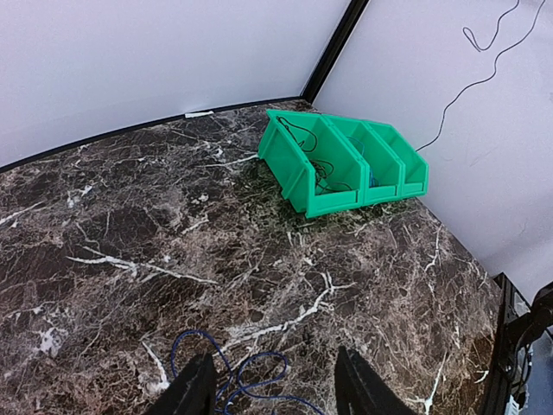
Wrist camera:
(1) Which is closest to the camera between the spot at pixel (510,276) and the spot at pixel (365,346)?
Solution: spot at pixel (365,346)
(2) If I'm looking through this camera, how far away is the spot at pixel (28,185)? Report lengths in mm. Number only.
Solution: 292
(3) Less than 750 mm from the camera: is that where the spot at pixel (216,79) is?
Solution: yes
